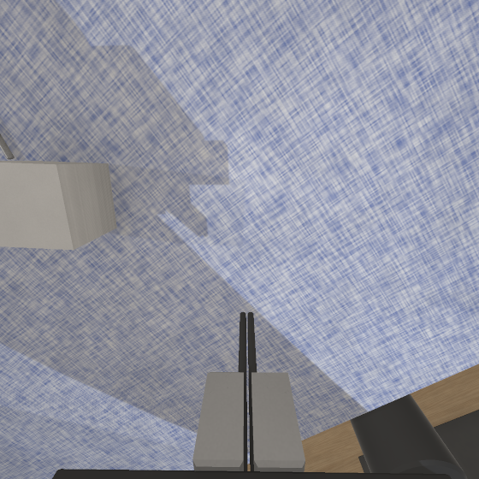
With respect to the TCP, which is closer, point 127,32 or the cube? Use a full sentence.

Between point 127,32 and the cube, the end effector is closest to the cube.

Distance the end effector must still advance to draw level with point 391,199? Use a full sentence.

Along the tool axis, point 391,199 sits beyond the tool tip by 68mm.

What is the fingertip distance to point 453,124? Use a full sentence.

The gap between the jaw tips and point 453,124 is about 186mm.

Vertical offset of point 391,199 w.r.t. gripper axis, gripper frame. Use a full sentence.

The gripper's vertical error to point 391,199, expressed in its own frame, is 56mm up.

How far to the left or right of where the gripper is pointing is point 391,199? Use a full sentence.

For the fingers to line up with point 391,199, the hand should shift 106mm right.

